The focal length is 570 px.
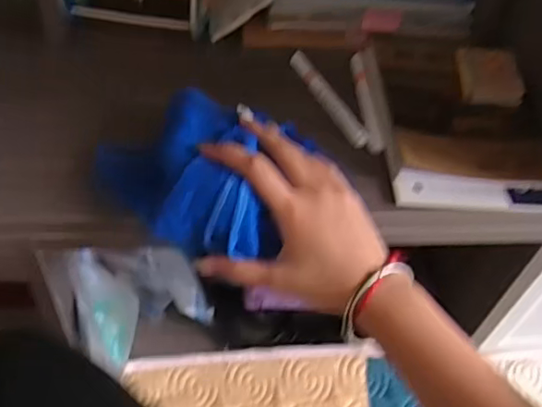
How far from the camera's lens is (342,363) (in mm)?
663

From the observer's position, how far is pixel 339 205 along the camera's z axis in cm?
40.1

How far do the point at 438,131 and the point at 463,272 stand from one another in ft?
0.545

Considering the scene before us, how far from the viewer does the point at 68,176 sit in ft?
1.738

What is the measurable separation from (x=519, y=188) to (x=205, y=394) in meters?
0.389

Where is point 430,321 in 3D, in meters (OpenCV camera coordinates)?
(0.101, 0.074, 0.367)

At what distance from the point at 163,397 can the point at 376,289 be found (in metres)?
0.347

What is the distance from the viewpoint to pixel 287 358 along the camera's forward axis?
661 mm

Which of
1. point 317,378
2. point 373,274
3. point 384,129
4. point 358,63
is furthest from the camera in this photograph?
point 317,378

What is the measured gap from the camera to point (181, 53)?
56.5cm

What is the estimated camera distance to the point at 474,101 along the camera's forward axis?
21.13 inches

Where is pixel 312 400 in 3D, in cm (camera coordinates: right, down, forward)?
(4.7, 22.1, 64.5)

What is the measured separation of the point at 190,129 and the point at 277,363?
34.0cm

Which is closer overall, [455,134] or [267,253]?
[267,253]

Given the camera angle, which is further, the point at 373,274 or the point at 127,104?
the point at 127,104

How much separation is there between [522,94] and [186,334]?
45.6 centimetres

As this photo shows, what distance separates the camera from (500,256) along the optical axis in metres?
0.543

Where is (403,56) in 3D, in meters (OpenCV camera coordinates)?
(0.133, -0.146, 0.578)

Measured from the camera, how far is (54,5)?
20.41 inches

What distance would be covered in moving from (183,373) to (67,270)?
0.701 ft

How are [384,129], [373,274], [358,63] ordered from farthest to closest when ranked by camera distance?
[358,63], [384,129], [373,274]

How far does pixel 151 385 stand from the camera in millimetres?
630

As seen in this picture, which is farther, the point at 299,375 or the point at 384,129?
the point at 299,375
